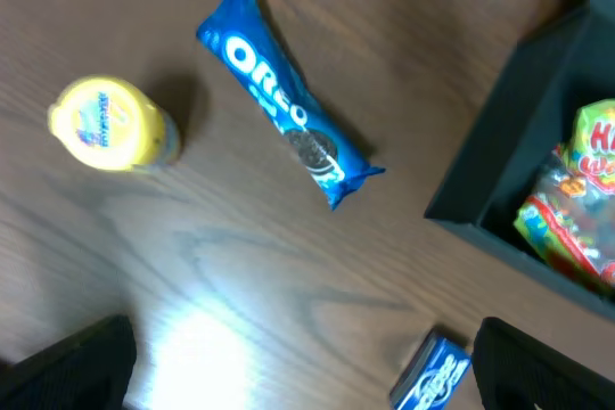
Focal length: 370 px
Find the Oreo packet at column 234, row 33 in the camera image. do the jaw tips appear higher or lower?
In the camera image, the jaw tips appear lower than the Oreo packet at column 234, row 33.
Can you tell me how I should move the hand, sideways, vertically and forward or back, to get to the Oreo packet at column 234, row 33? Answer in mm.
Move 50 mm to the left, 66 mm up and 230 mm forward.
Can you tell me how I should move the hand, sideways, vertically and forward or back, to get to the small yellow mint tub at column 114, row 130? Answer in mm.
Move 111 mm to the left, 16 mm up and 145 mm forward.
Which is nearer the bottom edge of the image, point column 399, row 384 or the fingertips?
Point column 399, row 384 is closer to the bottom edge than the fingertips.
